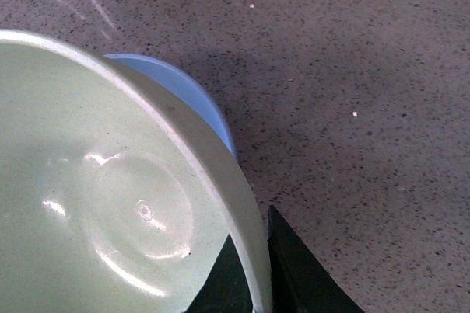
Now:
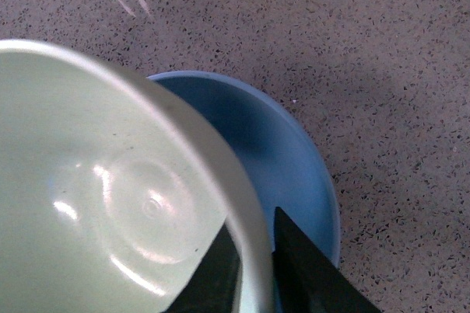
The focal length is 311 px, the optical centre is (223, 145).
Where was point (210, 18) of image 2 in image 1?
[140, 15]
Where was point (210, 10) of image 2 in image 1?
[140, 8]
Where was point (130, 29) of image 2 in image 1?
[71, 31]
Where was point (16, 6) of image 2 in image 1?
out of view
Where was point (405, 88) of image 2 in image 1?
[310, 63]
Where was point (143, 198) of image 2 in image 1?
moved
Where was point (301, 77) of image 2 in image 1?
[221, 61]
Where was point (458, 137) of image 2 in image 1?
[357, 102]
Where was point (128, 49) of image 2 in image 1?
hidden
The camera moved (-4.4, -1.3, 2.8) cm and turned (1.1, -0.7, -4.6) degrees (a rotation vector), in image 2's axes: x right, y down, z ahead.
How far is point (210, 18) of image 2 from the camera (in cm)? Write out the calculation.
Same point in image 1: (140, 15)
Lens distortion: small
With the camera's turn undone = (140, 15) rotated by (-1.1, 0.7, 4.6) degrees = (155, 16)
Disparity in x = 155 − 210 = -55 px
Pixels from centre = 155 − 223 = -68 px
Depth = (focal length × move right − pixels from centre × move ahead) ÷ disparity = (311 × (-4.4) − (-68) × 2.8) ÷ (-55) = (-1368.4 − (-190.4)) ÷ (-55) = -1178 ÷ (-55) = 21.4 cm
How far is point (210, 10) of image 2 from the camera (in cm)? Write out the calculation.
Same point in image 1: (140, 8)
Lens distortion: small
With the camera's turn undone = (140, 8) rotated by (-1.1, 0.7, 4.6) degrees = (156, 9)
Disparity in x = 156 − 210 = -54 px
Pixels from centre = 156 − 223 = -67 px
Depth = (focal length × move right − pixels from centre × move ahead) ÷ disparity = (311 × (-4.4) − (-67) × 2.8) ÷ (-54) = (-1368.4 − (-187.6)) ÷ (-54) = -1180.8 ÷ (-54) = 21.9 cm
